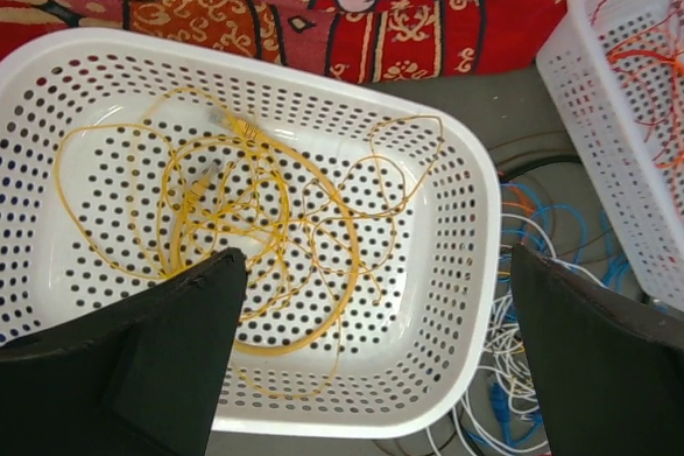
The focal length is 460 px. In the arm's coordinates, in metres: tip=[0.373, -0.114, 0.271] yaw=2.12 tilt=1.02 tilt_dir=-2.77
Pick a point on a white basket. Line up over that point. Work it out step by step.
White basket: at (411, 349)
Going straight down, the gripper lands at: (299, 256)
Offset right in the picture ~ 0.097 m
Offset up in the picture ~ -0.081 m
Picture right, in the arm's axes = (cos(yaw), sin(yaw)) = (cos(2.12), sin(2.12)) = (-0.522, 0.853)
Picture up, in the arm's axes = (-sin(yaw), cos(yaw)) = (-0.853, -0.522)
Move = offset right * picture right + offset up * picture up = 0.097 * (-0.522, 0.853) + (-0.081) * (-0.853, -0.522) = (0.018, 0.125) m
New position = tip + move = (0.373, -0.114) + (0.018, 0.125) = (0.391, 0.011) m
Distance to move = sqrt(0.018**2 + 0.125**2) = 0.126 m
Already lined up (within 0.02 m)? 0.126 >= 0.02, so no
